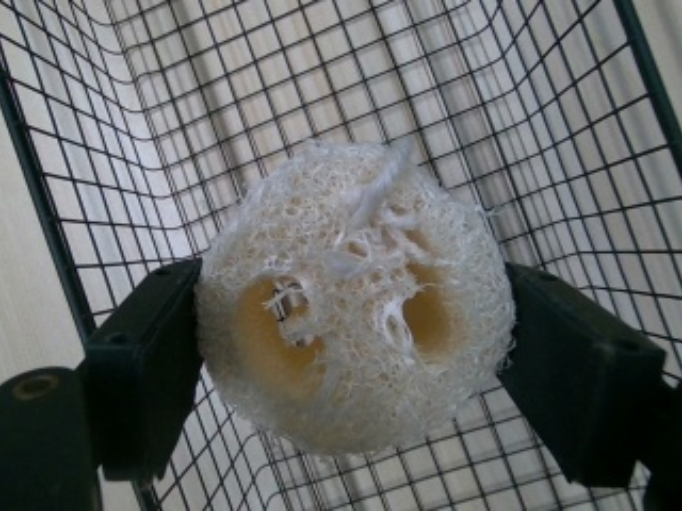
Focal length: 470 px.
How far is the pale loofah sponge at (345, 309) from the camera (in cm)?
8.4
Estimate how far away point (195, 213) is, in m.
0.196
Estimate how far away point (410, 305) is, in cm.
8.3
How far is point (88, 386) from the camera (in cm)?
6.7
